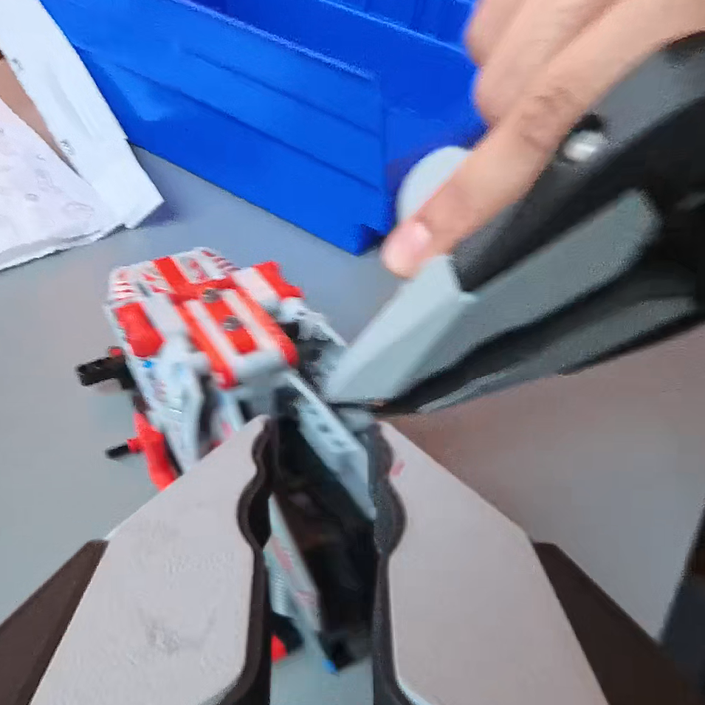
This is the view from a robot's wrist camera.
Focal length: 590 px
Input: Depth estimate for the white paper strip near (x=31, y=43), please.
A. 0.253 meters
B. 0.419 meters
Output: B. 0.419 meters
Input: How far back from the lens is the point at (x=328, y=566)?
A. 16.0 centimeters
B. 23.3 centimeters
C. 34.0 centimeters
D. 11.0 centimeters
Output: A. 16.0 centimeters
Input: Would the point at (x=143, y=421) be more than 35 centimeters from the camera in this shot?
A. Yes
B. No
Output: B. No
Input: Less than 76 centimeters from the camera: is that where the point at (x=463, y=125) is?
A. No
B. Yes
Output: B. Yes
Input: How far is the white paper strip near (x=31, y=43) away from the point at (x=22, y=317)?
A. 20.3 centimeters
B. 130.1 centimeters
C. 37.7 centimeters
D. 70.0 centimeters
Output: A. 20.3 centimeters
